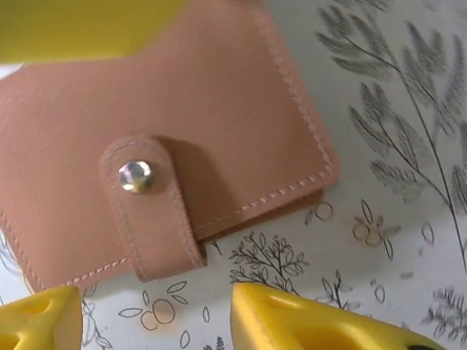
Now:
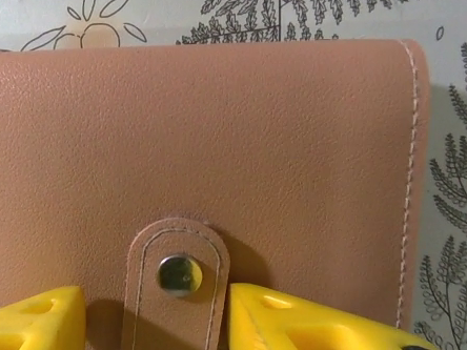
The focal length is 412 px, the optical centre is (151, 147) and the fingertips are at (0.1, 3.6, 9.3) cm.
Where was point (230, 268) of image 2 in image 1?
[173, 160]
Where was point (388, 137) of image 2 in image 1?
[245, 31]
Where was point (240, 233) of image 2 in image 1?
[168, 134]
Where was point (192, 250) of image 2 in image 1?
[137, 155]
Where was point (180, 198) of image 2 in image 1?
[121, 125]
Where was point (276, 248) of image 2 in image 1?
[197, 135]
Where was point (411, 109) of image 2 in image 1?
[251, 8]
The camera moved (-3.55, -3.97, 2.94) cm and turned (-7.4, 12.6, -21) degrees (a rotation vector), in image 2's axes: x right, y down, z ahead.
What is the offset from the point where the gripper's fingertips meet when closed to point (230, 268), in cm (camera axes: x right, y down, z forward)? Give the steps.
In image 1: (173, 160)
Lens distortion: small
Corrected for the turn = (173, 160) rotated by (7.4, -12.6, 21) degrees = (87, 98)
Shift in y = 98 - 268 = -170 px
Pixels from centre = 98 - 147 = -49 px
Depth = (focal length × move down - pixels from centre × move ahead) / shift = (412 × (-3.97) - (-49) × 2.94) / (-170) = (-1635.64 - (-144.06)) / (-170) = -1491.58 / (-170) = 8.8 cm
Right of the camera = (x - centre x) × depth / focal length = (230 - 151) × 8.8 / 412 = 1.7 cm
Down from the camera = (y - centre y) × depth / focal length = (268 - 147) × 8.8 / 412 = 2.6 cm
From the fingertips = (right, down, depth) - fingertips = (1.7, 2.6, 8.8) - (0.1, 3.6, 9.3) = (1.6, -1.0, -0.5) cm
Between the fingers? maybe
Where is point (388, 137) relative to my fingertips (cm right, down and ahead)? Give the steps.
In image 1: (245, 31)
Lens distortion: small
Corrected for the turn = (245, 31) rotated by (7.4, -12.6, 21) degrees = (201, 4)
Shift in x = 201 - 388 = -187 px
Pixels from centre = 201 - 151 = 50 px
Depth = (focal length × move right - pixels from centre × move ahead) / shift = (412 × (-3.55) - 50 × 2.94) / (-187) = (-1462.6 - 147) / (-187) = -1609.6 / (-187) = 8.6 cm
Right of the camera = (x - centre x) × depth / focal length = (388 - 151) × 8.6 / 412 = 4.9 cm
Down from the camera = (y - centre y) × depth / focal length = (137 - 147) × 8.6 / 412 = -0.2 cm
From the fingertips = (right, down, depth) - fingertips = (4.9, -0.2, 8.6) - (0.1, 3.6, 9.3) = (4.8, -3.8, -0.7) cm
Between the fingers? no
